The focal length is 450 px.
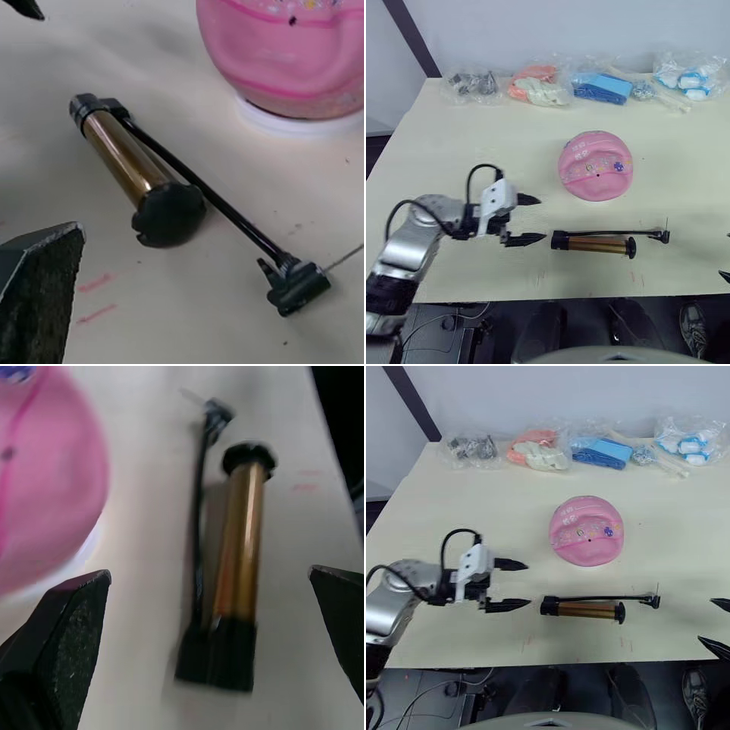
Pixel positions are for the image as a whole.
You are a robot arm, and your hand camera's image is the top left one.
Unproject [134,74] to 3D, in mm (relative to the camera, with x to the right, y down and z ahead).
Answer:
(-49, -110, 475)

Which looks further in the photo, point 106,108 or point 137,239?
point 106,108

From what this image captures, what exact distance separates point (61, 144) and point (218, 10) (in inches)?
6.54

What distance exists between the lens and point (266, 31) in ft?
1.11

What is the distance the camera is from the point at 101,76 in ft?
1.57

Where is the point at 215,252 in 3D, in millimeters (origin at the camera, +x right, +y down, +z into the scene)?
(21, 43, 271)

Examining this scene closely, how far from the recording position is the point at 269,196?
30.4cm

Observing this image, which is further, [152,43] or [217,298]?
[152,43]

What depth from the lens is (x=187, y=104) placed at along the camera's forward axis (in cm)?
41.3

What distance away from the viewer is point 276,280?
231 millimetres

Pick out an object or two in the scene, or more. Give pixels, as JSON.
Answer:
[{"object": "needle", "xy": [354, 252]}]

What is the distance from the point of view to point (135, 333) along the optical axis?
0.765ft

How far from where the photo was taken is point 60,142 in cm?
38.9

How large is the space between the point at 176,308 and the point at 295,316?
63 millimetres

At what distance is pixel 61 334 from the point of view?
0.09 metres

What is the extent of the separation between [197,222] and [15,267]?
0.21 m

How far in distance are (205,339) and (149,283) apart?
0.05 metres

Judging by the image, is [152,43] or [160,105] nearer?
[160,105]
